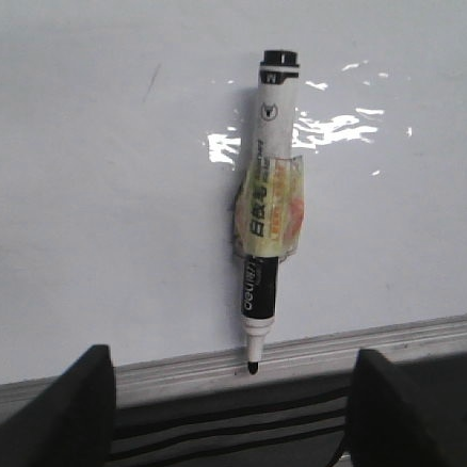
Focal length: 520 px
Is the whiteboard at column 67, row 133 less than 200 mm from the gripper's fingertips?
yes
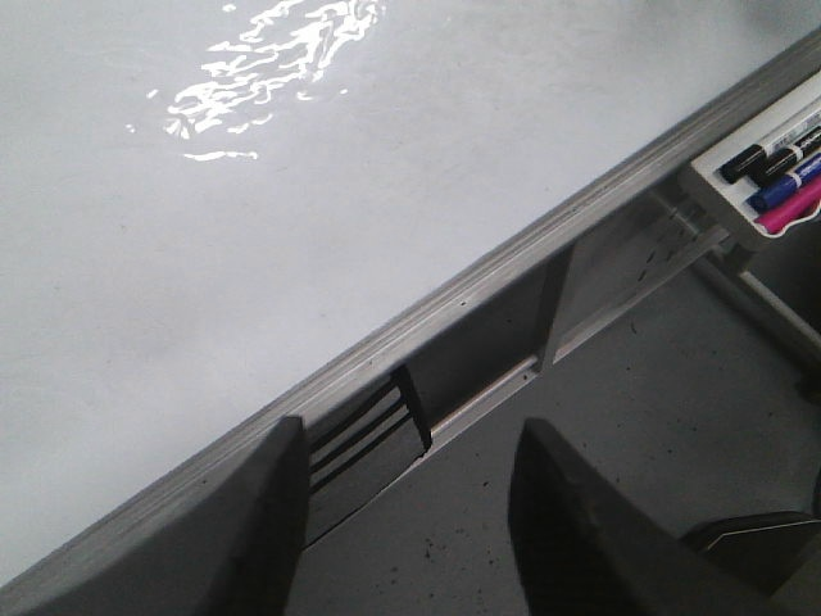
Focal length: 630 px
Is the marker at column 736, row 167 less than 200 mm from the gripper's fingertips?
no
